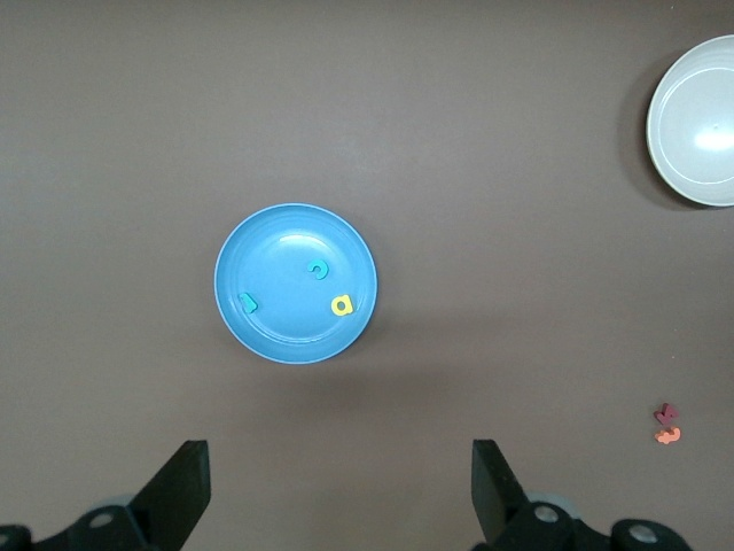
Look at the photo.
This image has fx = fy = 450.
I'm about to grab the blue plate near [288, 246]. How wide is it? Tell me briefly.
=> In reality, the blue plate near [288, 246] is 201 mm wide.
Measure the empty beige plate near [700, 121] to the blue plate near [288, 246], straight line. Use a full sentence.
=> The empty beige plate near [700, 121] and the blue plate near [288, 246] sit about 532 mm from each other.
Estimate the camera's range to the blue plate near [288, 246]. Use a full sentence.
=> The estimated depth of the blue plate near [288, 246] from the camera is 556 mm.
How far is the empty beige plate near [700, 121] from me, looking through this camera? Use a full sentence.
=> The range from the camera to the empty beige plate near [700, 121] is 543 mm.
